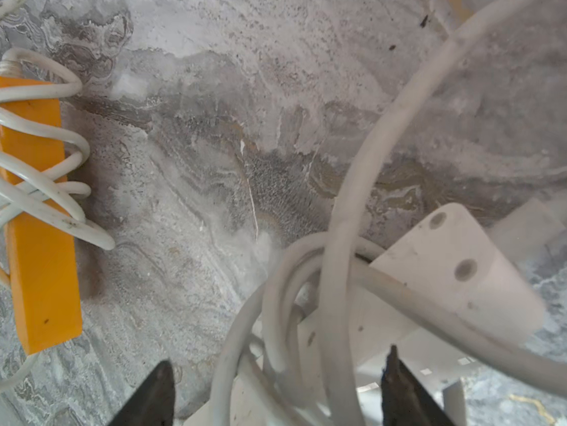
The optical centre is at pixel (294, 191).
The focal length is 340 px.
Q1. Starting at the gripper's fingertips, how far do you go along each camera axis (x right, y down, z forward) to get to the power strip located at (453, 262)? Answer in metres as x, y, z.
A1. (0.054, -0.029, 0.011)

